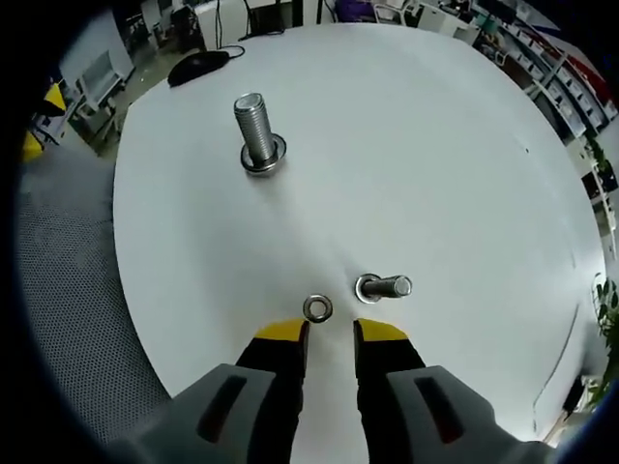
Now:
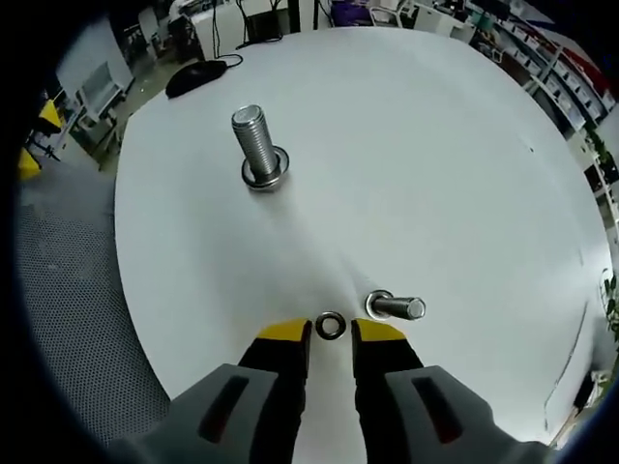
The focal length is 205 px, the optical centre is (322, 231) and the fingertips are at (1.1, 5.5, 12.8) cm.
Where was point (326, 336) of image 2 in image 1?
[313, 319]
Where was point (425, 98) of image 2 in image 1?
[423, 95]
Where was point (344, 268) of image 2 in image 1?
[338, 257]
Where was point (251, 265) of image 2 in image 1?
[247, 249]
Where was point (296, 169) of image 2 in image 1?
[292, 156]
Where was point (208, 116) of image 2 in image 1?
[208, 105]
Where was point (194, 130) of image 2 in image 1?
[195, 118]
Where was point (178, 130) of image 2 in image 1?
[179, 118]
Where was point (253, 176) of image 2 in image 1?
[252, 161]
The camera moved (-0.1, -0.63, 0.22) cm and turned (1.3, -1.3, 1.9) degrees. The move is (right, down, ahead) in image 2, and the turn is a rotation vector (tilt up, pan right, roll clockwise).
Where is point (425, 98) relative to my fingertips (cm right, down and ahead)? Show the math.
Match in image 1: (423, 95)
Lens distortion: too large to triangulate
Depth ≈ 19.9 cm
Right of the camera ≈ 13.3 cm
Down from the camera ≈ -17.2 cm
From the fingertips = (right, down, depth) - fingertips = (13.3, -17.2, 19.9) - (1.1, 5.5, 12.8) = (12.2, -22.7, 7.1) cm
Between the fingers? no
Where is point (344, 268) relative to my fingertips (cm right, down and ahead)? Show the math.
Match in image 1: (338, 257)
Lens distortion: small
Without the rotation = (338, 257) rotated by (-1.3, 1.3, -1.9) degrees = (344, 261)
Parallax in y = 261 - 268 = -7 px, too small to triangulate
Depth ≈ 13.3 cm
Right of the camera = (x - centre x) × depth / focal length = (344 - 322) × 13.3 / 205 = 1.4 cm
Down from the camera = (y - centre y) × depth / focal length = (268 - 231) × 13.3 / 205 = 2.4 cm
From the fingertips = (right, down, depth) - fingertips = (1.4, 2.4, 13.3) - (1.1, 5.5, 12.8) = (0.3, -3.1, 0.5) cm
Between the fingers? no
